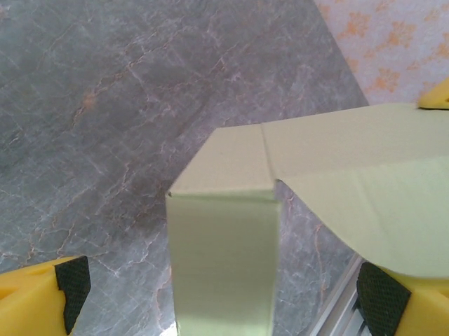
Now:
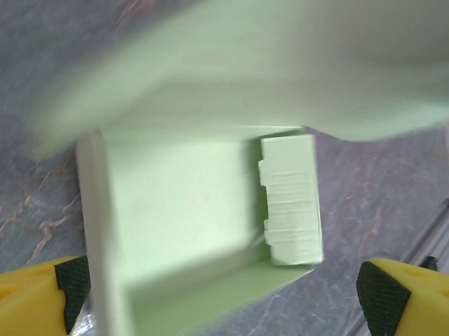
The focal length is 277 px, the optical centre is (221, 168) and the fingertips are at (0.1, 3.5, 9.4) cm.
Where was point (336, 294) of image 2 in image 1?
[300, 280]
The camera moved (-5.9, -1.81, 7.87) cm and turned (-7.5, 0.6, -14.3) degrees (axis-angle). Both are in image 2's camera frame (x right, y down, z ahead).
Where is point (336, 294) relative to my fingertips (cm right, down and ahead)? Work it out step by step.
Match in image 1: (300, 280)
Lens distortion: small
With the camera's turn undone = (300, 280) rotated by (7.5, -0.6, 14.3) degrees = (269, 254)
Shift in x = 269 - 336 = -67 px
Pixels from centre = 269 - 221 = 48 px
Depth = (focal length * move right - pixels from centre * move ahead) / shift = (277 * (-5.9) - 48 * 7.87) / (-67) = (-1634.3 - 377.76) / (-67) = -2012.06 / (-67) = 30.0 cm
Right of the camera ≈ 12.6 cm
Down from the camera ≈ 13.8 cm
From the fingertips = (right, down, depth) - fingertips = (12.6, 13.8, 30.0) - (0.1, 3.5, 9.4) = (12.5, 10.3, 20.6) cm
Between the fingers? no
